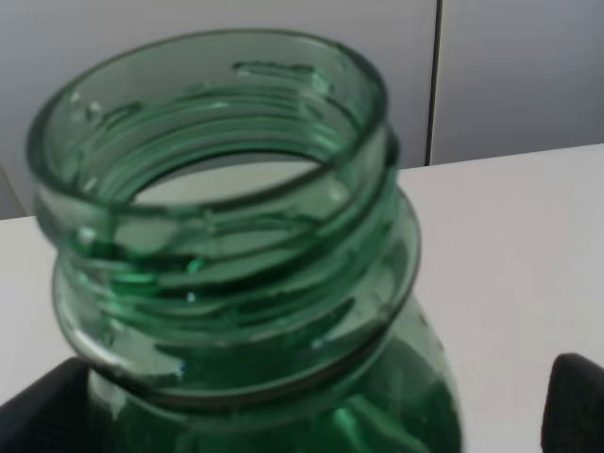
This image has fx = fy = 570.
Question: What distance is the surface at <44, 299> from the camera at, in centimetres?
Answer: It's roughly 35.7 cm from the lens.

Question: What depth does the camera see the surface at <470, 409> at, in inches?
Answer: 11.1 in, roughly.

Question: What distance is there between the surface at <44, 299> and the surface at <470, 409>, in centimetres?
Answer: ~25.6 cm

